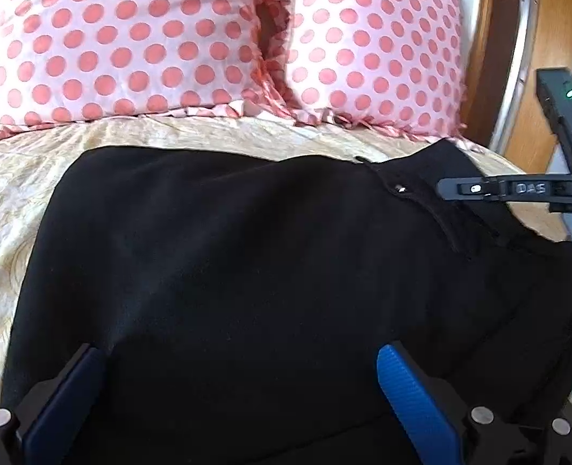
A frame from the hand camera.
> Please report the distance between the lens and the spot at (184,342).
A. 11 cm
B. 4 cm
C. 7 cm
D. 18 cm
A
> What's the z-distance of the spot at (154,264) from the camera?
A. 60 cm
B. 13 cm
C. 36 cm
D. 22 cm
B
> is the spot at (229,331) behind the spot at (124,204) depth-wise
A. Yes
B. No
B
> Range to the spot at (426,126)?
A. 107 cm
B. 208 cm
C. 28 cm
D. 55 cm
D
